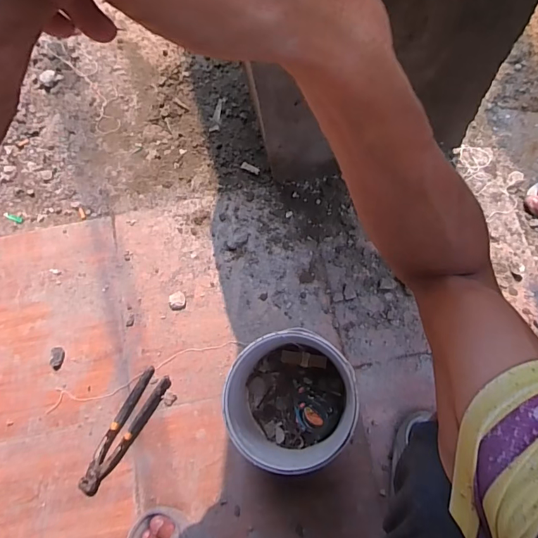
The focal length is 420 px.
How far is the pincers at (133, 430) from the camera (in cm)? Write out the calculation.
Edge pixels: (164, 376), (88, 496)
Actual size ~ 24.7 cm
Size in pixels = sqrt((164 - 88)**2 + (496 - 376)**2) = 142 px
Depth = focal length * actual size / size in pixels = 420 * 24.7 / 142 = 73.1 cm
